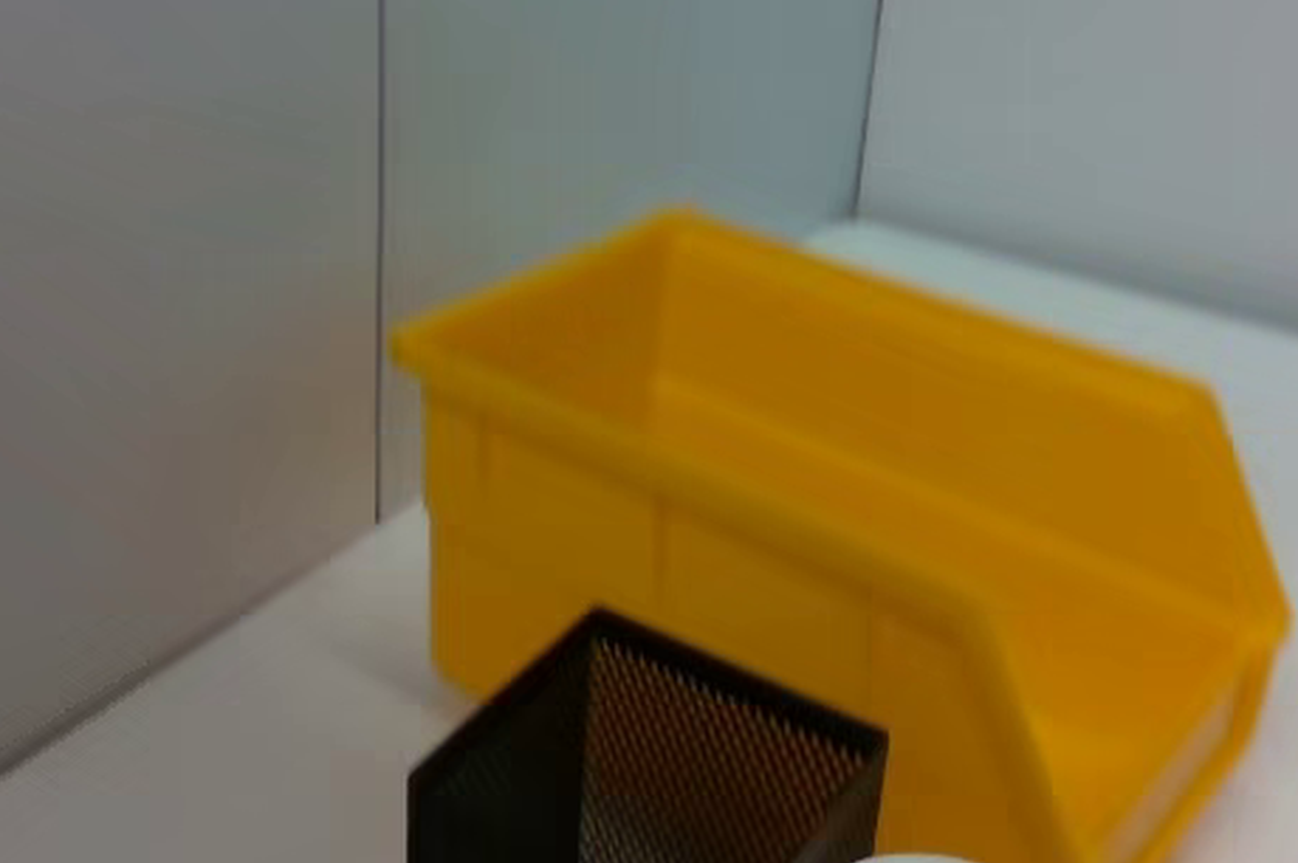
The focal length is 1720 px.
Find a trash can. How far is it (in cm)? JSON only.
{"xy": [850, 466], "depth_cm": 55.5}
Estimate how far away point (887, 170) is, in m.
0.924
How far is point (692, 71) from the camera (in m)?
0.740
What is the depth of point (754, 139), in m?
0.811
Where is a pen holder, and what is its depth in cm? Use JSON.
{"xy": [639, 785], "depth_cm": 39.8}
